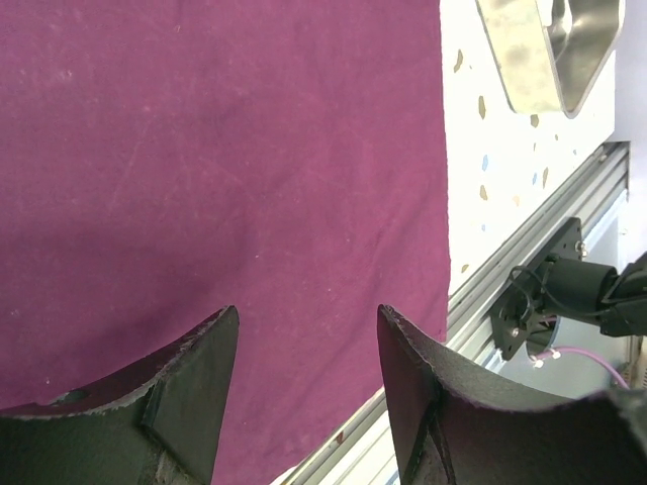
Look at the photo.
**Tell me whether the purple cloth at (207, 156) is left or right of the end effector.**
Left.

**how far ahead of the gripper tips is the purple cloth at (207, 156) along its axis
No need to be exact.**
7 cm.

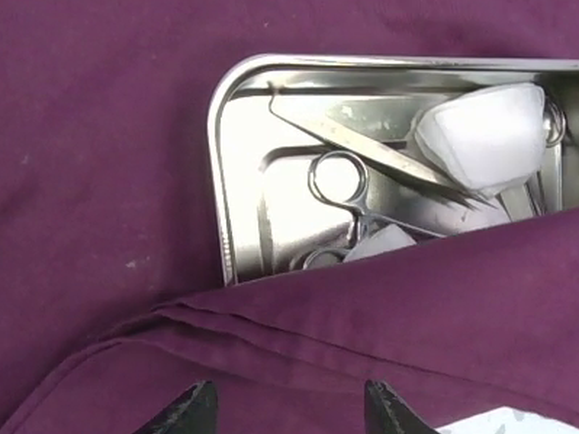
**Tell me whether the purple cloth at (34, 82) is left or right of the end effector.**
Left.

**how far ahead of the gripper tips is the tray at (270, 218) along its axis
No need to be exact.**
13 cm.

